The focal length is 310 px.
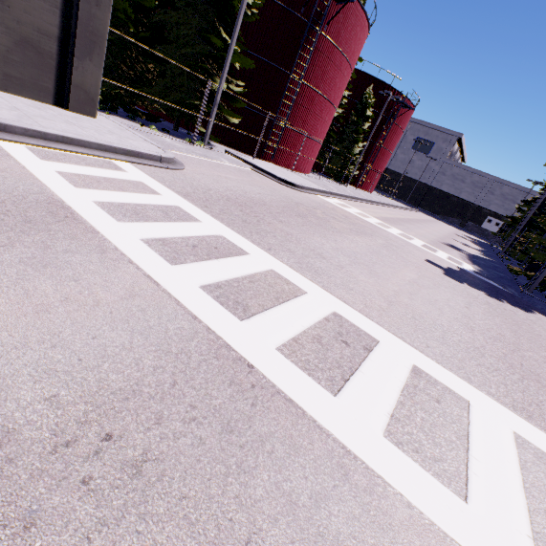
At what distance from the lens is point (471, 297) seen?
32.9 feet

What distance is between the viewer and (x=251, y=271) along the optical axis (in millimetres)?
5311

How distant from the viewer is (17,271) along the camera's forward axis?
314cm

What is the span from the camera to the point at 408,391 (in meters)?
3.89

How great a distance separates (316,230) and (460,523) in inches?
325

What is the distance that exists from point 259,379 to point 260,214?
6.59m

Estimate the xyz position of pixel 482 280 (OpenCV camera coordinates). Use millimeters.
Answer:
(9617, 344, 13986)

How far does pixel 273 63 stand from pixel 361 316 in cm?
2163

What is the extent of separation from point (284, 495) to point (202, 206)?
6568 mm

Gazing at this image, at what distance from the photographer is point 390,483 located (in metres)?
2.59

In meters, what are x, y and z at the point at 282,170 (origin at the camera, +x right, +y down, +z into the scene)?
(0.68, -7.08, 21.18)

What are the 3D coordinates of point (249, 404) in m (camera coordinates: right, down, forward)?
(-0.21, 1.18, 2.76)

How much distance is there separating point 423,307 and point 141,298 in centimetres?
625

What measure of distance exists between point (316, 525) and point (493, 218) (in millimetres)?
77448

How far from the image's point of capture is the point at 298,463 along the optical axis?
243 cm

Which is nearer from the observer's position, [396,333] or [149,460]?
[149,460]

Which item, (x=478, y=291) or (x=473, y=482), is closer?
(x=473, y=482)

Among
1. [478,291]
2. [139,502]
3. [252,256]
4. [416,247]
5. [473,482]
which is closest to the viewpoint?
[139,502]

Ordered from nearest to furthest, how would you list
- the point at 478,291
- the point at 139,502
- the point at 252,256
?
the point at 139,502 → the point at 252,256 → the point at 478,291

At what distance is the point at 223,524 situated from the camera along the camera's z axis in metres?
1.88

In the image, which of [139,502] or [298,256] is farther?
[298,256]

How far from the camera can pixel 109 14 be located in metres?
9.87

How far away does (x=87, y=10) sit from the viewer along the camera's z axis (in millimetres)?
9400
